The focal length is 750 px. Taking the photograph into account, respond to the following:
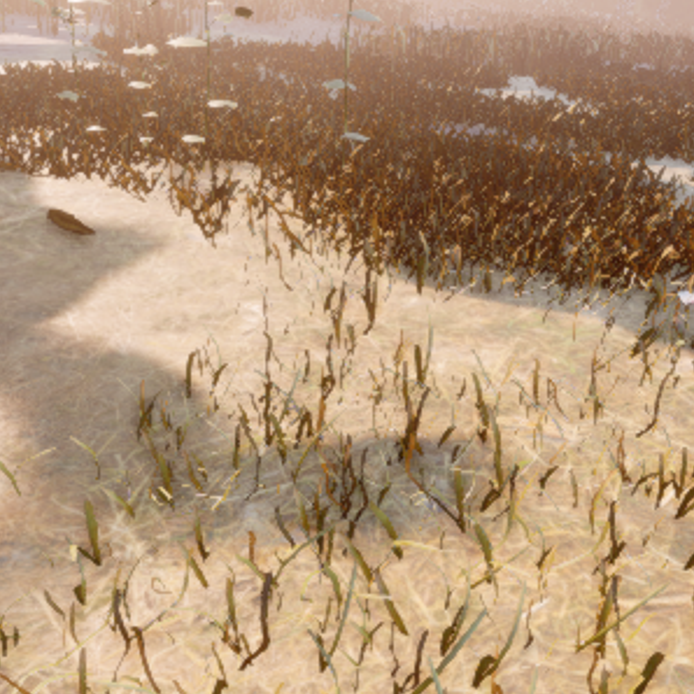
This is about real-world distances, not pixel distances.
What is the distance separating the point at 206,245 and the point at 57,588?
11.9 ft

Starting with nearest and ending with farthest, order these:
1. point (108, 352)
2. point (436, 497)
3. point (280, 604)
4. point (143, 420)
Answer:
point (280, 604) → point (436, 497) → point (143, 420) → point (108, 352)

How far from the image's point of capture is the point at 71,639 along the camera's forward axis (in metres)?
2.82

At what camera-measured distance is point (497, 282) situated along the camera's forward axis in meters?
5.86

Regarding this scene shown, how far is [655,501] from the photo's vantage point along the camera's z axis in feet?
11.4

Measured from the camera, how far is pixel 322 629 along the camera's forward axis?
9.20ft

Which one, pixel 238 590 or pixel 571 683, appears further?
pixel 238 590

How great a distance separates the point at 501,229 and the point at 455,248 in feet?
1.89

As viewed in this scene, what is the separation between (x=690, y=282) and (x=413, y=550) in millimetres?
3234

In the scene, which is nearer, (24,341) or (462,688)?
(462,688)

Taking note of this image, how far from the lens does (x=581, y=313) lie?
5.39 m

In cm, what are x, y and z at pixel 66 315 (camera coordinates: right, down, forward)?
(-189, -18, 507)

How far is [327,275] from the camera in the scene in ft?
19.1

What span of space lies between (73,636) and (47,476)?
3.93 ft

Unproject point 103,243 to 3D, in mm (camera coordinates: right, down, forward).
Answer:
(-1936, -781, 6069)

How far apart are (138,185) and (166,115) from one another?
2335 millimetres

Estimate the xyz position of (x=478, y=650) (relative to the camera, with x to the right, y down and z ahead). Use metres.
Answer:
(0.50, 1.16, 2.71)

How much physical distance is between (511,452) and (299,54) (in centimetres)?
1580

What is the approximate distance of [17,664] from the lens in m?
2.71

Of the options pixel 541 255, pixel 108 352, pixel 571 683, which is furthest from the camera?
pixel 541 255

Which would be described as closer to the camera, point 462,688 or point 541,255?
point 462,688

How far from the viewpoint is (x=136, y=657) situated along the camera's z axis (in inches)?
107

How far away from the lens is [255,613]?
9.57 feet
